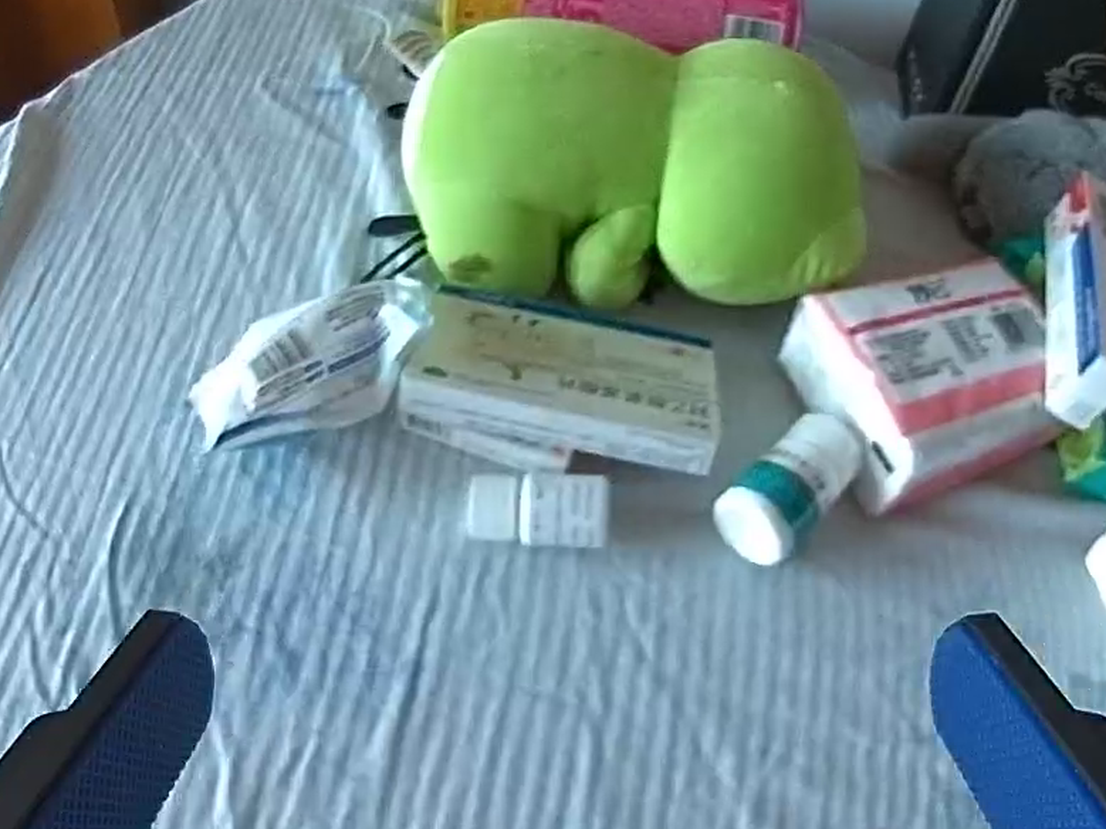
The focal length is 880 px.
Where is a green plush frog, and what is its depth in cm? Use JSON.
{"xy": [578, 146], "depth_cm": 34.8}
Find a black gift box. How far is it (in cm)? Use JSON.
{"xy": [1013, 31], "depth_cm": 41.3}
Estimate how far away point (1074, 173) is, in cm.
40.7
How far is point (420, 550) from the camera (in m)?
0.326
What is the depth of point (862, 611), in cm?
33.0
